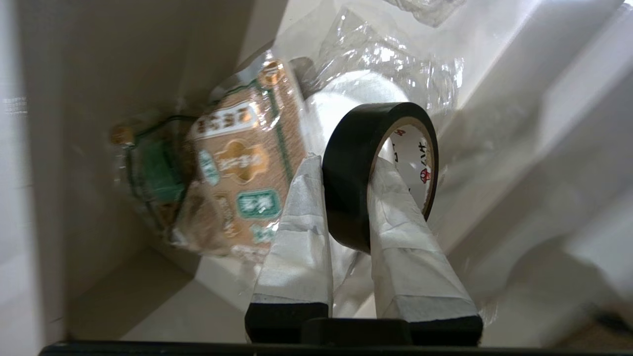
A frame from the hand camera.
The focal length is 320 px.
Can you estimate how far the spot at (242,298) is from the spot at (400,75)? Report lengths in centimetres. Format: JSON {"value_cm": 37.8}
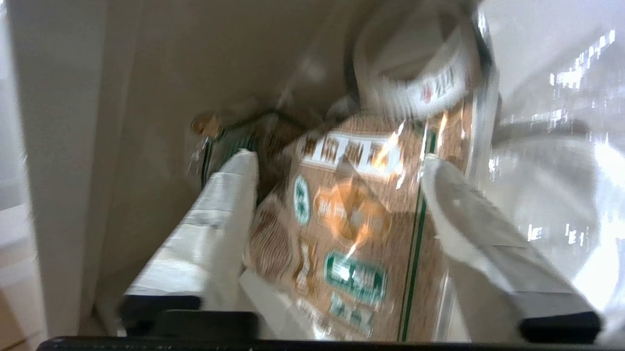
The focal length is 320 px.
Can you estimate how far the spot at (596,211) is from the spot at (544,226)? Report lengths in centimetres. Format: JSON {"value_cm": 2.6}
